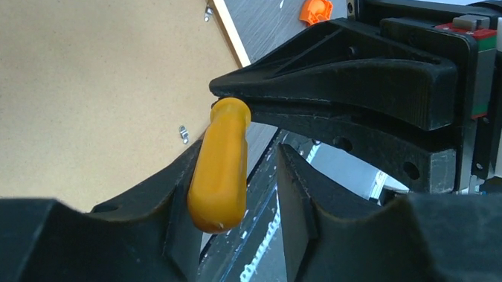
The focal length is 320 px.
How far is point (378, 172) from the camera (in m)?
0.930
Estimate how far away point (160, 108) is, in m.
0.333
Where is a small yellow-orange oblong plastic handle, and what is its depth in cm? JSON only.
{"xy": [217, 193], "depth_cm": 9.5}
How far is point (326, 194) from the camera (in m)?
0.081
